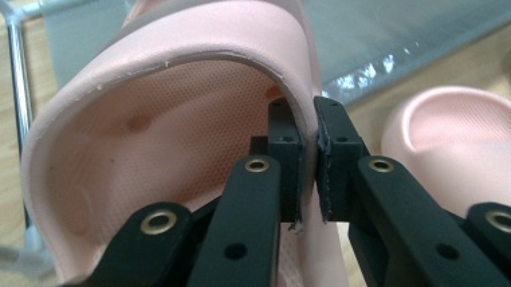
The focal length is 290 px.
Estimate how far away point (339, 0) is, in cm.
29.8
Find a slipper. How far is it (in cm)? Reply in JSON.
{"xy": [142, 130], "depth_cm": 14.0}
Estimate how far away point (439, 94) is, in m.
0.180
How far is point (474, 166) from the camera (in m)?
0.136
